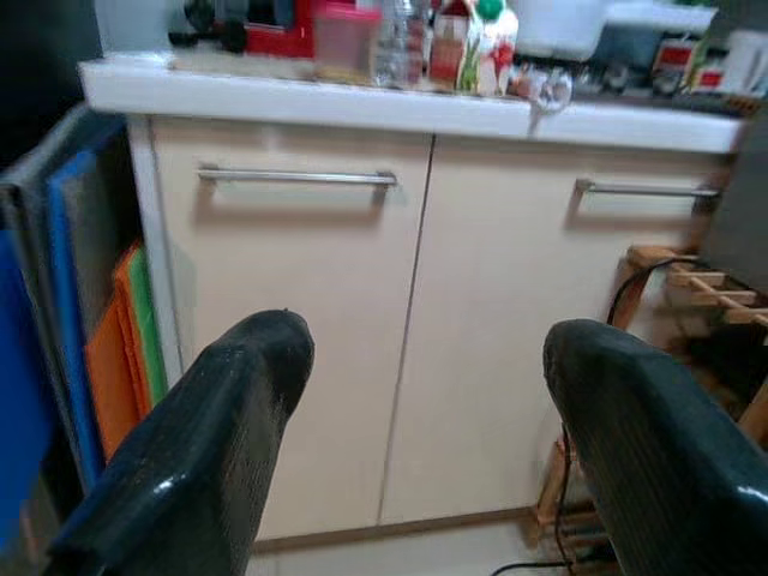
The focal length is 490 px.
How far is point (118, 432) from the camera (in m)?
0.532
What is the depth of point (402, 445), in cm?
74.6
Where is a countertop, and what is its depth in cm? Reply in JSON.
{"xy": [300, 101], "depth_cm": 46.9}
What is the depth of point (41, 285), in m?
0.419
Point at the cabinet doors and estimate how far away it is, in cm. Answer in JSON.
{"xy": [306, 258], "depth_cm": 56.0}
